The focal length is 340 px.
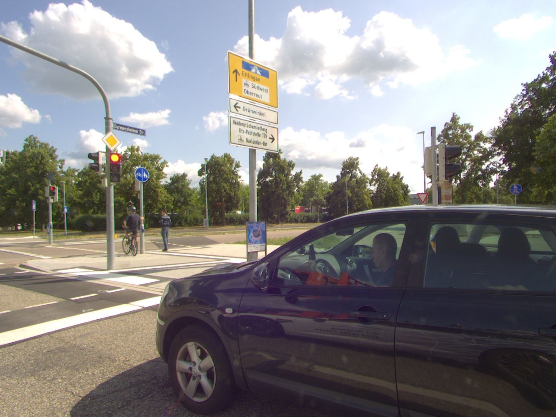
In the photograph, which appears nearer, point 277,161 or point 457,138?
point 457,138

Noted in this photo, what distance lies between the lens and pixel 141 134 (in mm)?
10906

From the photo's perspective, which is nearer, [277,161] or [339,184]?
[277,161]

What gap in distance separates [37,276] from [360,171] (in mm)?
63303

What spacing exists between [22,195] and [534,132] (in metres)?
62.4

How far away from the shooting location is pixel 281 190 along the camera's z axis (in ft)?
170

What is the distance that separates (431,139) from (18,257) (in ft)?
47.7

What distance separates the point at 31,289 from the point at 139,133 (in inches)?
200

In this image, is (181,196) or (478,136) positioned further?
(181,196)

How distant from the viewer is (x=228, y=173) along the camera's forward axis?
46868 millimetres

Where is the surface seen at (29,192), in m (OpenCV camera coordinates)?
(-34.92, -2.13, 50.01)

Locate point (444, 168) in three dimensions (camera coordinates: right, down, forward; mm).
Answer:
(3490, -817, 6998)

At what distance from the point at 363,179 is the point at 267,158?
2117cm

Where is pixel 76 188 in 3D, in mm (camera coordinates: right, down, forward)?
(-31023, -2879, 54464)

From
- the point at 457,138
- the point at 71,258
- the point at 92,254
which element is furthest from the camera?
the point at 457,138

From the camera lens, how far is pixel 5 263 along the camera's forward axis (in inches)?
447

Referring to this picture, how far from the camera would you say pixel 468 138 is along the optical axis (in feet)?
115

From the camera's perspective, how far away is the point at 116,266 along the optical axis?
34.4 ft

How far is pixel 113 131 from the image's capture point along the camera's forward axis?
10.0m

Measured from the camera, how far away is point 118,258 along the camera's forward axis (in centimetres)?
1242

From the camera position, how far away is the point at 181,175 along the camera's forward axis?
1963 inches

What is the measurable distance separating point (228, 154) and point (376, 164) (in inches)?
1555

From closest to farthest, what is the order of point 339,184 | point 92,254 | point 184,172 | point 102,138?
point 102,138, point 92,254, point 184,172, point 339,184
